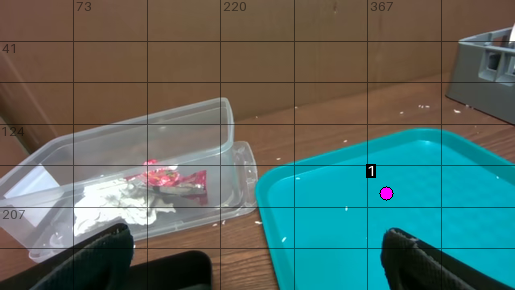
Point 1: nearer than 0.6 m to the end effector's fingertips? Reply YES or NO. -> YES
